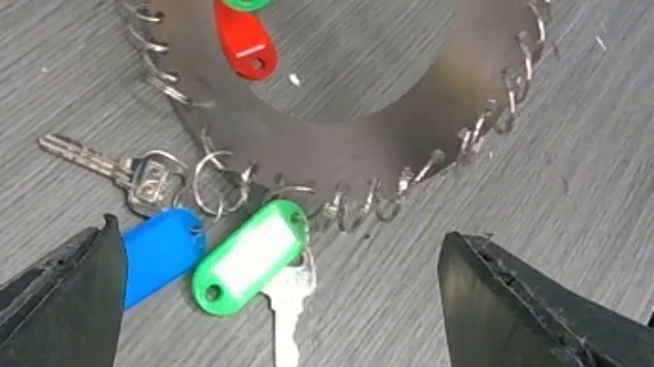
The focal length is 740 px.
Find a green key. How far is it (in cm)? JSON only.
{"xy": [232, 275], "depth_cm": 24.4}
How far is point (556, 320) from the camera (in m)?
0.094
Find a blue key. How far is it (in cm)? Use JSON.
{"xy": [164, 247], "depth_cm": 24.2}
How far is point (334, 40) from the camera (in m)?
0.313
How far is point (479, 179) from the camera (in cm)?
32.1
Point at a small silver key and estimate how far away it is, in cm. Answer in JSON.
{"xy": [294, 285], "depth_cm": 26.7}
